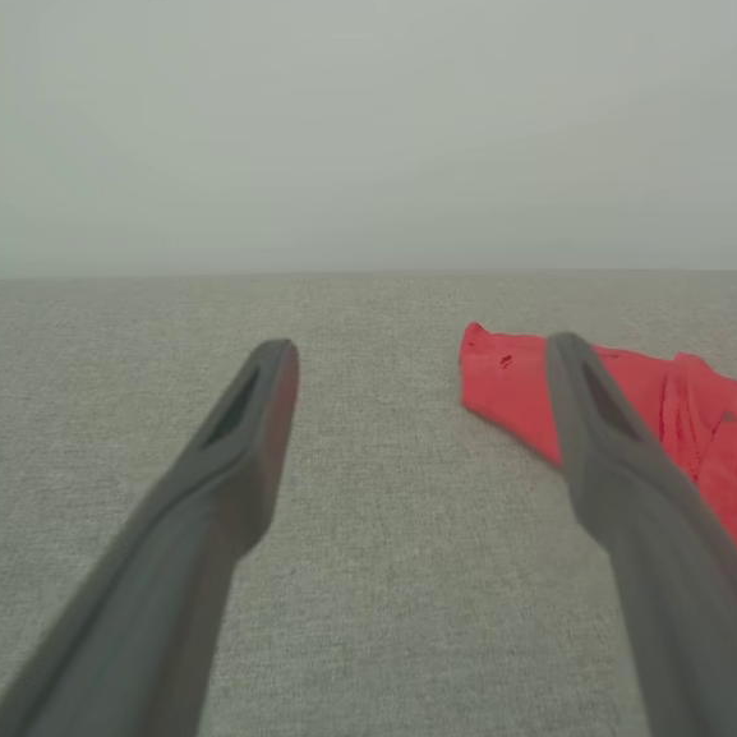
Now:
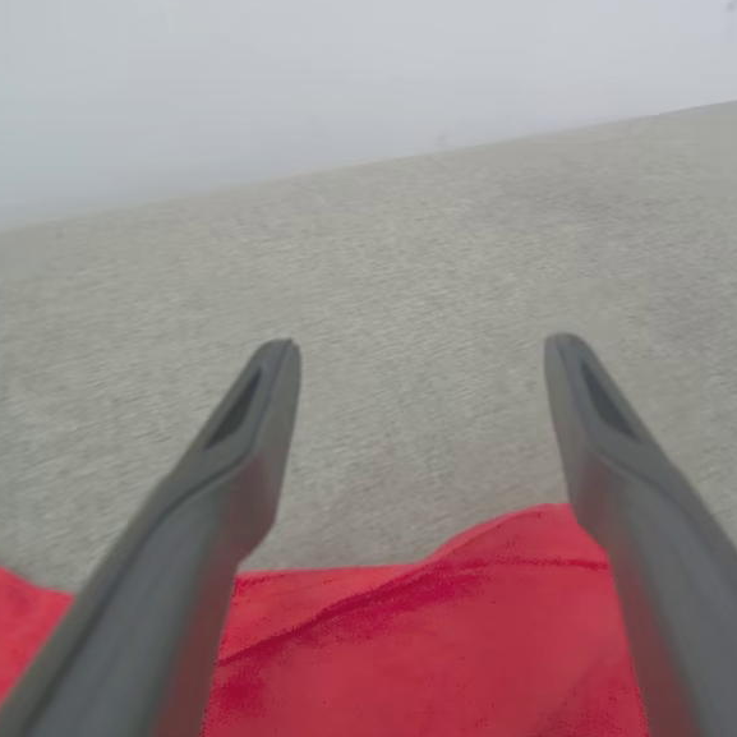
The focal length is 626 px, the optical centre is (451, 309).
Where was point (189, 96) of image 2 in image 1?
[486, 204]
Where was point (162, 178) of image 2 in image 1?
[448, 263]
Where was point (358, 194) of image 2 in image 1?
[631, 284]
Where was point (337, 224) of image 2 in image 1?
[619, 300]
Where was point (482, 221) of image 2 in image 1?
out of view
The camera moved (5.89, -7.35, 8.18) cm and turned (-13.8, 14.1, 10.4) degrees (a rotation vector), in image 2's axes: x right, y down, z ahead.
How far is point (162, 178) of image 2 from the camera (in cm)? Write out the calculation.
Same point in image 1: (448, 263)
Lens distortion: small
Without the rotation = (448, 263) rotated by (13.8, -14.1, -10.4) degrees = (263, 117)
Parallax in x = 263 - 162 = 101 px
Pixels from centre = 263 - 451 = -188 px
Depth = (focal length × move right - pixels from centre × move ahead) / parallax = (626 × 5.89 - (-188) × 8.18) / 101 = (3687.14 - (-1537.84)) / 101 = 5224.98 / 101 = 51.7 cm
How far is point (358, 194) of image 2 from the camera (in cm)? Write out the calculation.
Same point in image 1: (631, 284)
Lens distortion: small
Without the rotation = (631, 284) rotated by (13.8, -14.1, -10.4) degrees = (455, 114)
Parallax in x = 455 - 358 = 97 px
Pixels from centre = 455 - 451 = 4 px
Depth = (focal length × move right - pixels from centre × move ahead) / parallax = (626 × 5.89 - 4 × 8.18) / 97 = (3687.14 - 32.72) / 97 = 3654.42 / 97 = 37.7 cm
